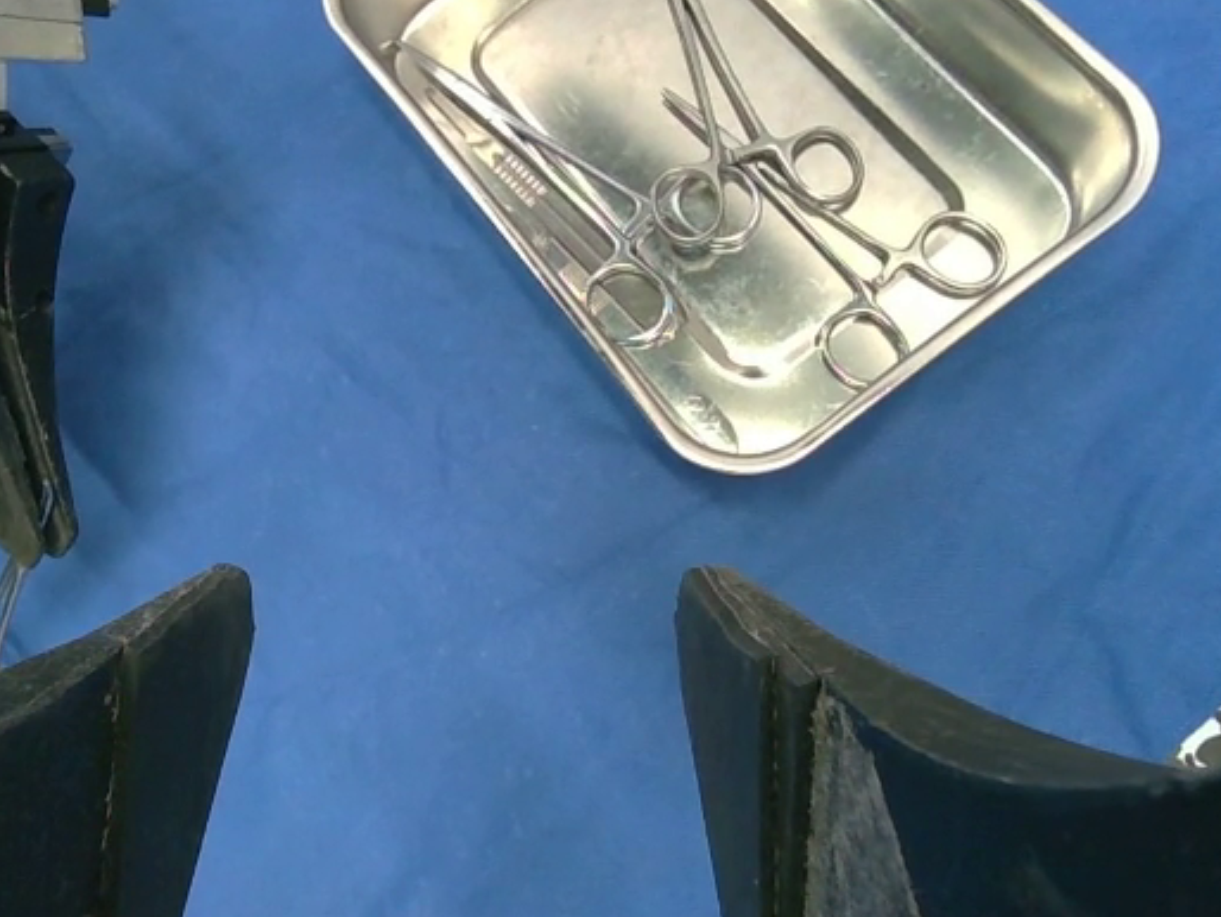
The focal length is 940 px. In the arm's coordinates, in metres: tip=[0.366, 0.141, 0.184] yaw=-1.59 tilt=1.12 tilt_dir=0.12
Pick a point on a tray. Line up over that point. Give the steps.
Tray: at (861, 17)
Where the gripper would land: (606, 636)
Gap right in the image ≈ 0.094 m
Gap up in the image ≈ 0.206 m
Image right, in the arm's axes = (cos(yaw), sin(yaw)) = (cos(-1.59), sin(-1.59)) = (-0.019, -1.000)
Image up, in the arm's axes = (-sin(yaw), cos(yaw)) = (1.000, -0.019)
Move = gap right * image right + gap up * image up = 0.094 * (-0.019, -1.000) + 0.206 * (1.000, -0.019) = (0.204, -0.098) m
New position = tip + move = (0.366, 0.141) + (0.204, -0.098) = (0.570, 0.043) m
Length of the move = sqrt(0.204^2 + (-0.098)^2) = 0.226 m
Already lined up (within 0.02 m)? 0.226 >= 0.02, so no
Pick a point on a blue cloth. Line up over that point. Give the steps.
Blue cloth: at (329, 395)
Where the gripper would land: (606, 636)
Gap right in the image ≈ -0.099 m
Gap up in the image ≈ 0.088 m
Image right, in the arm's axes = (cos(yaw), sin(yaw)) = (cos(-1.59), sin(-1.59)) = (-0.019, -1.000)
Image up, in the arm's axes = (-sin(yaw), cos(yaw)) = (1.000, -0.019)
Move = gap right * image right + gap up * image up = -0.099 * (-0.019, -1.000) + 0.088 * (1.000, -0.019) = (0.090, 0.097) m
New position = tip + move = (0.366, 0.141) + (0.090, 0.097) = (0.456, 0.238) m
Length of the move = sqrt(0.090^2 + 0.097^2) = 0.132 m
Already lined up (within 0.02 m)? 0.132 >= 0.02, so no
